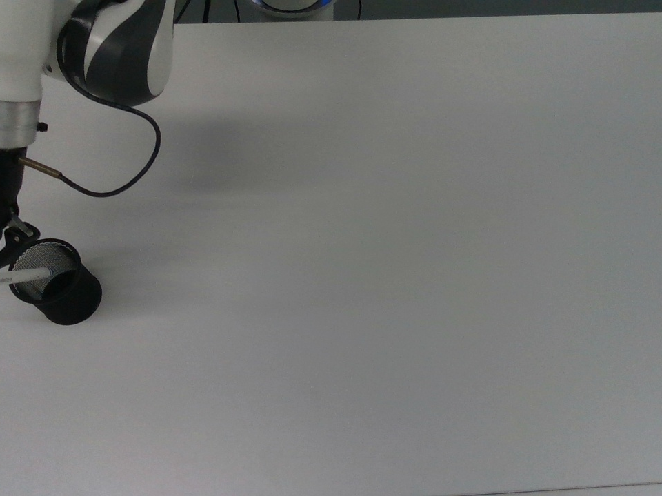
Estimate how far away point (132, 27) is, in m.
0.60
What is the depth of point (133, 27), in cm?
60.0
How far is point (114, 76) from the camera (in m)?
0.61
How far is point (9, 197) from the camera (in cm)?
61.2
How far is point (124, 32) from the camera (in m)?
0.60
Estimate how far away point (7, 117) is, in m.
0.56
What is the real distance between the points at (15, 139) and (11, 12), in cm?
11.7
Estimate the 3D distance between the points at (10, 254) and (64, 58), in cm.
20.5
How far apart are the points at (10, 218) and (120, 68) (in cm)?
18.8
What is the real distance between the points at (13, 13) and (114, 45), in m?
0.09
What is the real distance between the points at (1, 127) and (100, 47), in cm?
12.0
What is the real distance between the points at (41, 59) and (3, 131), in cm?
7.5
